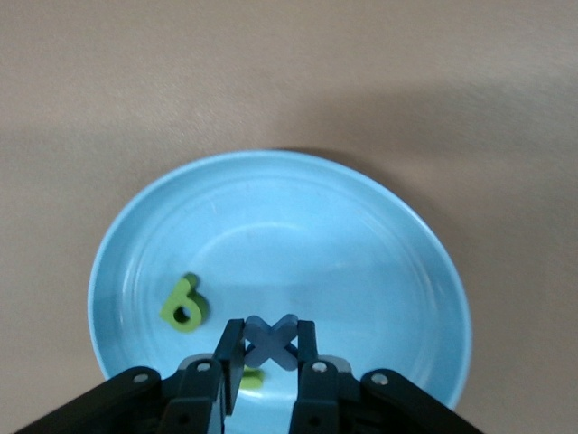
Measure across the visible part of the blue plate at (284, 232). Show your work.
Actual size ~ 18.1 cm
Edges: (97, 256), (461, 286)
Size in the image = sqrt((461 - 97)**2 + (286 - 256)**2) = 365 px
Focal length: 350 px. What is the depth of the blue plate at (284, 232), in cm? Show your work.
Distance from the camera = focal length * actual size / size in the image = 350 * 18.1 / 365 = 17.4 cm
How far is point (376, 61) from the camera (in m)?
0.167
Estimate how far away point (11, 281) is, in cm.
22.3
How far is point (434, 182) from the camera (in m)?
0.179
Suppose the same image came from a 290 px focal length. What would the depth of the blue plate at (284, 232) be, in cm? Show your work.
Distance from the camera = focal length * actual size / size in the image = 290 * 18.1 / 365 = 14.4 cm
